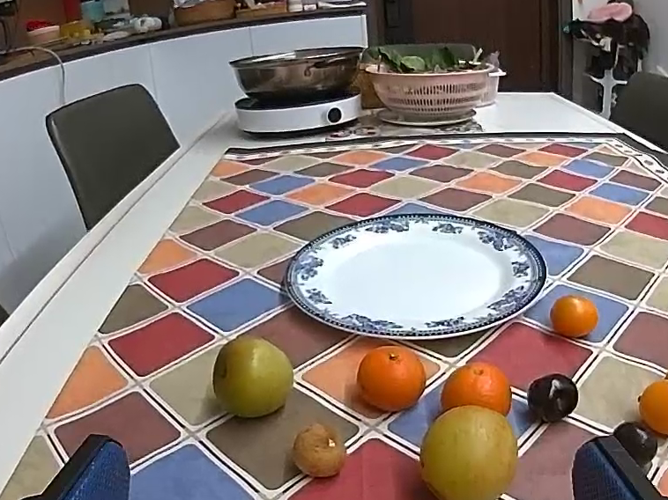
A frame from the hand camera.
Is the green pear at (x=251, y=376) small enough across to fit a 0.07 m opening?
Yes.
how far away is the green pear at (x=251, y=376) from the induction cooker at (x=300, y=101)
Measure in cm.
75.2 cm.
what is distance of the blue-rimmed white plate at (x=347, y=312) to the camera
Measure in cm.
40.2 cm.
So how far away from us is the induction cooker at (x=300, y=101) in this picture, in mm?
941 mm.
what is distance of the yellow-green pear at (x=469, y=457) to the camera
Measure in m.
0.228 m.
